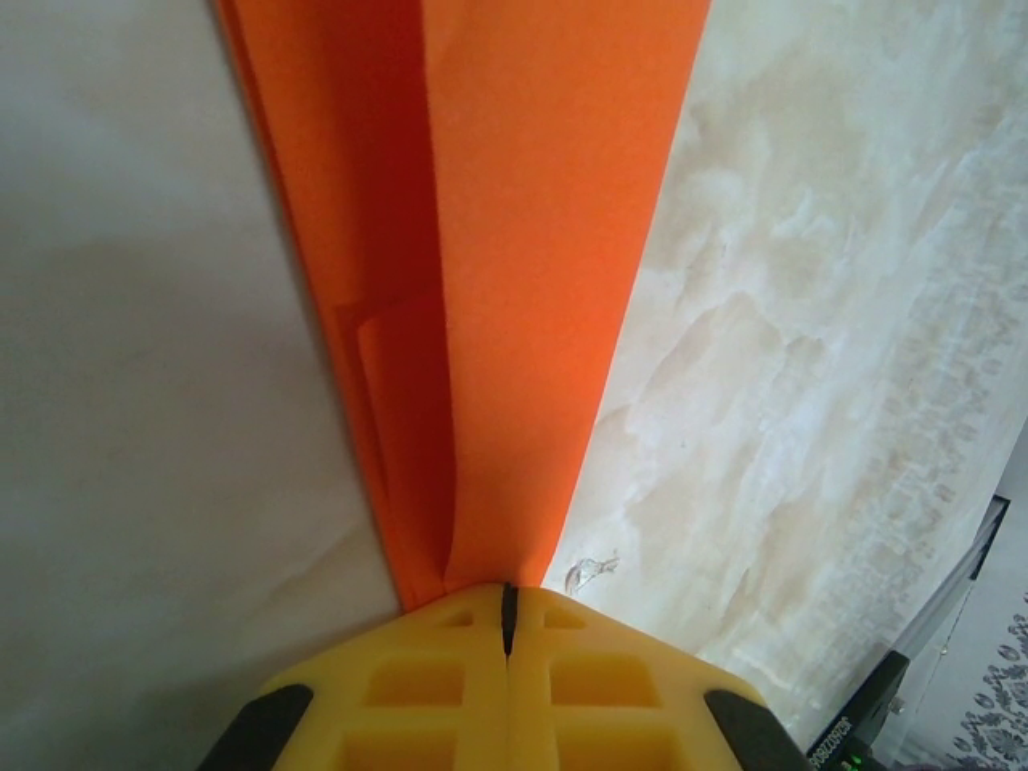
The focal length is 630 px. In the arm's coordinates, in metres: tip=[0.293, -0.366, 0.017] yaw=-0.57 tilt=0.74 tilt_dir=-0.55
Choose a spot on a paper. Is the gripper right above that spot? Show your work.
Paper: at (514, 273)
Where the gripper would land: (495, 610)
Gap right in the image ≈ -0.002 m
Gap up in the image ≈ 0.052 m
Image right, in the arm's axes = (cos(yaw), sin(yaw)) = (cos(-0.57), sin(-0.57)) = (0.842, -0.540)
Image up, in the arm's axes = (-sin(yaw), cos(yaw)) = (0.540, 0.842)
Move = gap right × image right + gap up × image up = -0.002 × (0.842, -0.540) + 0.052 × (0.540, 0.842) = (0.026, 0.045) m
Goal = tip + move = (0.293, -0.366) + (0.026, 0.045) = (0.319, -0.321) m
Distance to move = √(0.026² + 0.045²) = 0.052 m
Lined up (within 0.02 m)? 0.052 ≥ 0.02, so no
